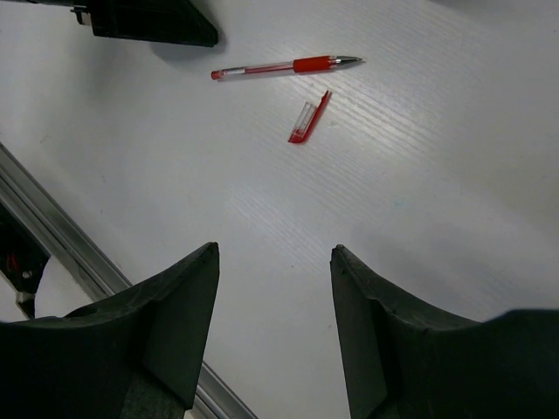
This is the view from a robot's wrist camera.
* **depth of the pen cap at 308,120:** 27.8 centimetres
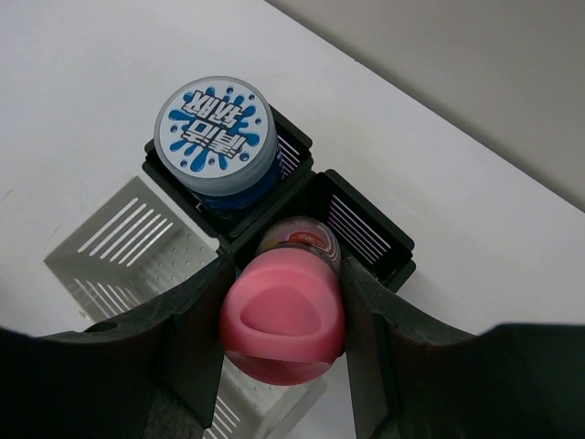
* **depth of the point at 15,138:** 35.2 centimetres
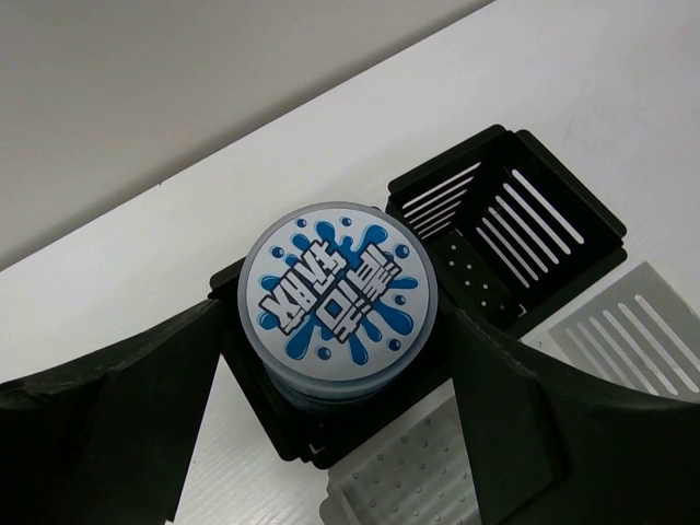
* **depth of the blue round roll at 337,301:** 13.6 centimetres
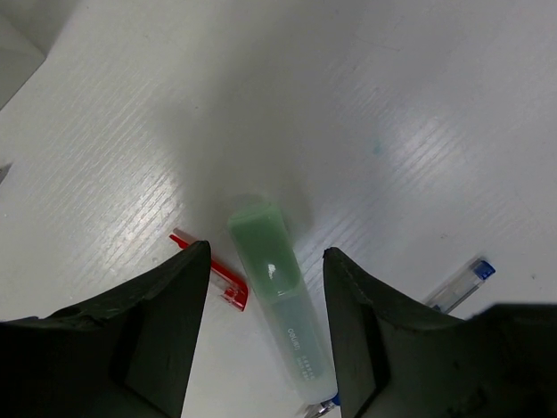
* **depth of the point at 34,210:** 15.4 centimetres
